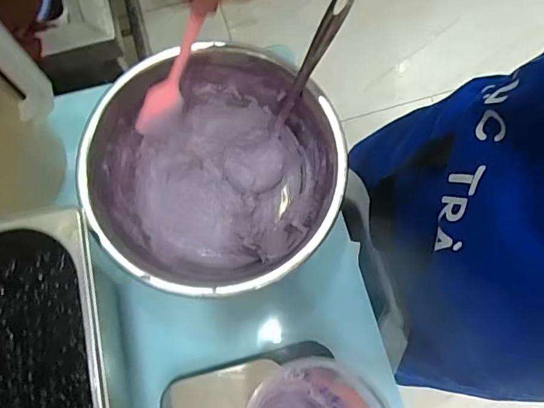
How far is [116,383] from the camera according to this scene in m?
0.47

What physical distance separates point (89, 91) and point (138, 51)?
33.79 inches

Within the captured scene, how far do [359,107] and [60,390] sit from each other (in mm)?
1242

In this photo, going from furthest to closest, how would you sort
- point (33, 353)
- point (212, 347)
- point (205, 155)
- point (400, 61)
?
point (400, 61) → point (205, 155) → point (212, 347) → point (33, 353)

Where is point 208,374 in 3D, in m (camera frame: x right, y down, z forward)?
(-0.070, 0.189, 0.498)

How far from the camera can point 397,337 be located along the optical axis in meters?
0.54

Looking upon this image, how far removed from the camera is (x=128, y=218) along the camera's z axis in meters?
0.51

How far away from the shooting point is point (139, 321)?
0.49 m

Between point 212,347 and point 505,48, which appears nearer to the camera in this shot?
point 212,347

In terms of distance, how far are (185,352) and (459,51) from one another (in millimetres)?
1466

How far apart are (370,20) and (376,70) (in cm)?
16.1

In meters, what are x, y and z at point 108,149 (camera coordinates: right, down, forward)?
(-0.179, -0.060, 0.492)

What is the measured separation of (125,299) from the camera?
19.18 inches

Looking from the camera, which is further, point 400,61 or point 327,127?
point 400,61

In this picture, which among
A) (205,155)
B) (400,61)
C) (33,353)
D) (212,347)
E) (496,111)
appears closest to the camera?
(496,111)

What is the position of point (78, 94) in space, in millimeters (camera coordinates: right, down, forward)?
(-251, -142, 582)

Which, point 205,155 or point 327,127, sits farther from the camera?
point 205,155

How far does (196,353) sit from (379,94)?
1199 mm

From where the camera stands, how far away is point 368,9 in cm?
146.2

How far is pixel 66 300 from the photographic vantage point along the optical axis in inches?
18.17

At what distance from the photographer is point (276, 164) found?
533 millimetres

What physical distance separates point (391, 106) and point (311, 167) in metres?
1.06

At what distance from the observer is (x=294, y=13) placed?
153.8cm
